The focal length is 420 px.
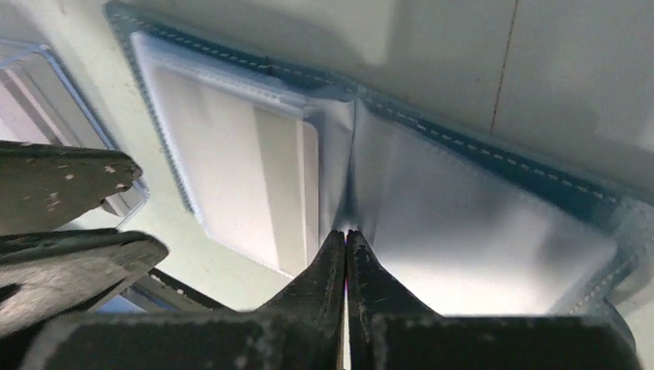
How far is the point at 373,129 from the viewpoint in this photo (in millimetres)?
105

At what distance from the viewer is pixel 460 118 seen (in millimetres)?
95

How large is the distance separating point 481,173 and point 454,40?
0.099 feet

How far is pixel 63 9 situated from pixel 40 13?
1.8 cm

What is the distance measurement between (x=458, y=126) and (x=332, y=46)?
0.036 m

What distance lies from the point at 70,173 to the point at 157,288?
0.260 metres

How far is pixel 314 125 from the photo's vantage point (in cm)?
10.8

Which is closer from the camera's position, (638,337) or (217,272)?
(638,337)

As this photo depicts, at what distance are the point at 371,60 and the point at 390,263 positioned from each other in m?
0.064

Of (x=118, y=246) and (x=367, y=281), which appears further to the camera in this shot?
(x=118, y=246)

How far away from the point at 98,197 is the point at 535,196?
0.454 feet

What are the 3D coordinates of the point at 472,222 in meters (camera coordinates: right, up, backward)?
(0.037, -0.009, -0.103)

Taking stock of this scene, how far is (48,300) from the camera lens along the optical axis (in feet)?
0.377

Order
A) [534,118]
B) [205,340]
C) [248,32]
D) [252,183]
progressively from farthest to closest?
[252,183] → [248,32] → [534,118] → [205,340]

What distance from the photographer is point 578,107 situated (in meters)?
0.080

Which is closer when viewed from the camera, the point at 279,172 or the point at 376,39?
the point at 376,39

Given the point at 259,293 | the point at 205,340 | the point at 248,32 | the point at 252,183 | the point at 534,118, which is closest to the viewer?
the point at 205,340

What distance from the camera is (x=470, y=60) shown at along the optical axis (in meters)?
0.085

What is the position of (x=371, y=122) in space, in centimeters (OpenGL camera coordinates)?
(1.1, 1.6, -10.4)

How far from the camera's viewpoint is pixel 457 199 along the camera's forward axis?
10.2 cm

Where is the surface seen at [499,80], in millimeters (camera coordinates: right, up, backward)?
(36, 22, -85)

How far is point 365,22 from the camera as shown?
3.61 inches

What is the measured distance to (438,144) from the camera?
0.098 m
